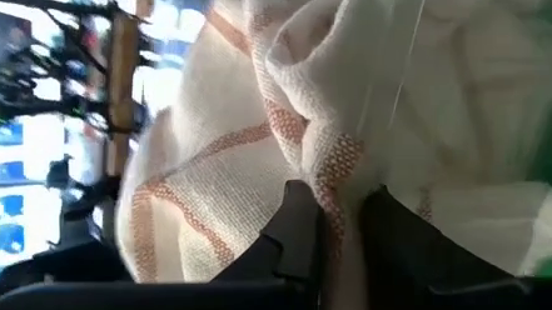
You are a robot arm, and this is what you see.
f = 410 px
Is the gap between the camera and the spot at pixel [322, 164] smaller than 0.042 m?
no
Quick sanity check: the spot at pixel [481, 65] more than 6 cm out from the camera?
yes
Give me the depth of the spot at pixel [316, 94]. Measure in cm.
9.4 cm
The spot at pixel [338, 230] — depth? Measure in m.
0.088 m
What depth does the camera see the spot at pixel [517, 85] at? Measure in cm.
14.5 cm
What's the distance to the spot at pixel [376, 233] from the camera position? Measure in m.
0.083 m
